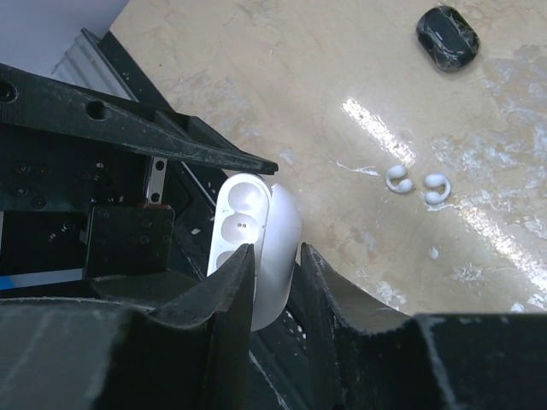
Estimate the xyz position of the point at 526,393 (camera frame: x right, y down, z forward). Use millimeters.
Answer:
(21, 16, 29)

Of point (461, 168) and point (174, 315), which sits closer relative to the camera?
point (174, 315)

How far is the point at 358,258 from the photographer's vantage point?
0.334 m

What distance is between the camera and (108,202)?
0.604ft

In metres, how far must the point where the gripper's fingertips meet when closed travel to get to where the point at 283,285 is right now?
0.017

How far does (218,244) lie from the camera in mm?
148

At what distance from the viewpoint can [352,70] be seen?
0.364m

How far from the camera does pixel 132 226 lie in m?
0.191

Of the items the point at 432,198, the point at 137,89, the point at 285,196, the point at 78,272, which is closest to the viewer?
the point at 285,196

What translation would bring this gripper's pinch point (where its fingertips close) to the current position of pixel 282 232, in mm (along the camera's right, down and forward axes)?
(2, -8, 0)

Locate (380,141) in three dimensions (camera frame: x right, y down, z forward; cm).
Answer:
(10.2, -7.0, 34.1)

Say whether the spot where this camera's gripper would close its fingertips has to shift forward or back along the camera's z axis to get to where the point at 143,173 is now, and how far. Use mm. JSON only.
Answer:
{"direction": "forward", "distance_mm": 48}

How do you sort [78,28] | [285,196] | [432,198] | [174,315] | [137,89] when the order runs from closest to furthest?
[174,315] < [285,196] < [432,198] < [137,89] < [78,28]

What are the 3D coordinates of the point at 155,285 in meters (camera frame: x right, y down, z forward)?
(-0.066, 0.040, 0.179)

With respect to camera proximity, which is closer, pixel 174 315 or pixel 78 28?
pixel 174 315

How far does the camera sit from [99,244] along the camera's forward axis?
0.179 meters

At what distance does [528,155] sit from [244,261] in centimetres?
29.2

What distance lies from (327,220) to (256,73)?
0.679ft

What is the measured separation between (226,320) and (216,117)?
0.392 metres

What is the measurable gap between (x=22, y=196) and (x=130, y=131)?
5.8cm

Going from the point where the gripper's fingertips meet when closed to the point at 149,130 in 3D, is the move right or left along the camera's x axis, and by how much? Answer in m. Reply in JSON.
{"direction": "left", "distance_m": 0.055}

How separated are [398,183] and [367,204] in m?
0.036

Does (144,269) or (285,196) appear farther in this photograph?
(144,269)

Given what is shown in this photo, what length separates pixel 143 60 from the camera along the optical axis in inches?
19.76

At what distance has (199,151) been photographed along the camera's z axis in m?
0.147

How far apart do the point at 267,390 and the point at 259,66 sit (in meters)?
0.372

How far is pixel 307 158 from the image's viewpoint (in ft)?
1.219
